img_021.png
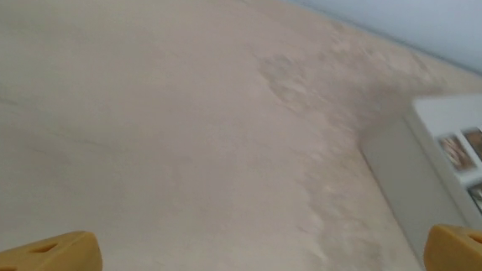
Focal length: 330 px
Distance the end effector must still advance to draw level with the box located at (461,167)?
Around 17.9 centimetres to go.
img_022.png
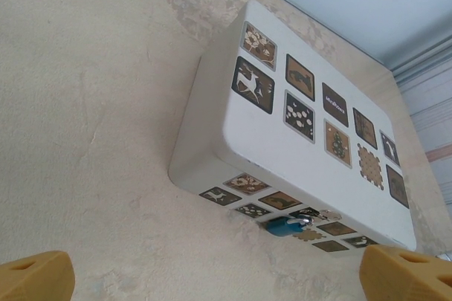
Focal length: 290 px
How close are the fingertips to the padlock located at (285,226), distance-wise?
The padlock located at (285,226) is 18.5 centimetres away.
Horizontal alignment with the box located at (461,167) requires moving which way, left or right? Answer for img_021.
Hmm, right.
